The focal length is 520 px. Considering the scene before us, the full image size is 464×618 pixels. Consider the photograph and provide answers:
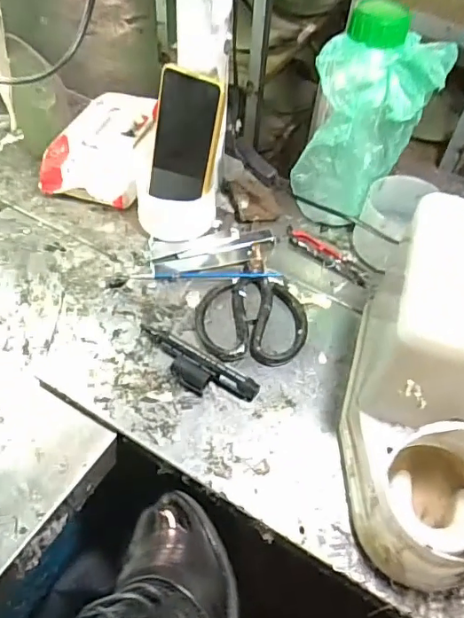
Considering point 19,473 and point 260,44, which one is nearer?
point 19,473

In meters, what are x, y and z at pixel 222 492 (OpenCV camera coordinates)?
(-0.008, 0.146, 0.410)

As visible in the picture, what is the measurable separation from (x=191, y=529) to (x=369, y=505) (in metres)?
0.133

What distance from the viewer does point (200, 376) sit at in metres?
0.458

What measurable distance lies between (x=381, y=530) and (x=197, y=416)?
17.2 centimetres

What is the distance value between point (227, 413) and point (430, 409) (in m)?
0.167

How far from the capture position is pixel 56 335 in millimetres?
501

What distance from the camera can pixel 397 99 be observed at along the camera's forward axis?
49.2 cm

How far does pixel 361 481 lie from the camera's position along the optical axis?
1.308 ft

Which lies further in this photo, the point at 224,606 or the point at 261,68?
the point at 261,68

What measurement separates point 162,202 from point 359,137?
0.223 m

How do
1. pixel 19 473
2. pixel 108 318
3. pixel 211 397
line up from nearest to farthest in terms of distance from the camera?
1. pixel 19 473
2. pixel 211 397
3. pixel 108 318

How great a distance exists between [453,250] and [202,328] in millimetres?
231

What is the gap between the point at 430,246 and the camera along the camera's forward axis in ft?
1.258

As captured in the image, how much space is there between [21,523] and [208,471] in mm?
148

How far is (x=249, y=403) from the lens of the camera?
18.07 inches

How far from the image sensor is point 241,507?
405 mm

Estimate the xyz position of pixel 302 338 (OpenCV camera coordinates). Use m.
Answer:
(0.068, 0.028, 0.504)

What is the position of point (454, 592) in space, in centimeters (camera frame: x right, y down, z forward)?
(16.1, 20.6, 37.6)

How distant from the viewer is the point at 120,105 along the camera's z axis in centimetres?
66.7

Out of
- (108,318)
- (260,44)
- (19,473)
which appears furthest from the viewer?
(260,44)

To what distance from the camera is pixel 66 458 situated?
426 millimetres

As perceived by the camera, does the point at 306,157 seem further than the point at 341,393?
Yes
